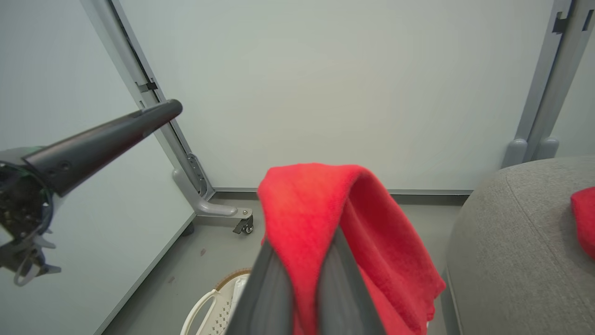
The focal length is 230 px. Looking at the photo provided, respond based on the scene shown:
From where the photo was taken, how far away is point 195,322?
54.4 cm

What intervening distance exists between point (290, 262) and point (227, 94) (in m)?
0.65

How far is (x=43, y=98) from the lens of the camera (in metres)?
0.41

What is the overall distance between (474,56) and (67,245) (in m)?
0.92

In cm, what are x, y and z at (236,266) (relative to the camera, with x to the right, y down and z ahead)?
(-17.8, 29.2, 66.1)

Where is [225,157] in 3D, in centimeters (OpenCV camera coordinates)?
(-24.9, -3.0, 78.3)

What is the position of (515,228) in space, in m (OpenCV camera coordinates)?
(0.257, 0.073, 0.258)

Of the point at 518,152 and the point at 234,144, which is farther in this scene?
the point at 234,144

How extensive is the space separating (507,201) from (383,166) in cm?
36.5

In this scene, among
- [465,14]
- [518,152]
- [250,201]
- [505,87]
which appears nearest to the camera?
[465,14]

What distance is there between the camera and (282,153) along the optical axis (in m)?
0.71

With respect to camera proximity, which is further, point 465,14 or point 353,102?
point 353,102

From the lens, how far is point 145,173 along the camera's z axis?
2.002 ft

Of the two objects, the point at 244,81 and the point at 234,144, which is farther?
the point at 234,144

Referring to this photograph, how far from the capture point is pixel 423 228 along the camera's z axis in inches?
25.11

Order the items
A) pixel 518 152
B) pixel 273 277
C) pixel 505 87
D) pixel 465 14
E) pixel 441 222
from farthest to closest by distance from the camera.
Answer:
pixel 441 222
pixel 518 152
pixel 505 87
pixel 465 14
pixel 273 277

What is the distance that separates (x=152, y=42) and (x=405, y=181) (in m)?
0.80

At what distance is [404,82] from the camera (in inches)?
20.25

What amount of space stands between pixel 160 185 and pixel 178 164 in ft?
0.30

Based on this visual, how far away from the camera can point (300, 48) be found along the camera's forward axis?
529mm

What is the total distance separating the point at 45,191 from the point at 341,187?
0.15m

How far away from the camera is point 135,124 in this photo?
137 millimetres

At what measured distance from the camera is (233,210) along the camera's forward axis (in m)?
0.74
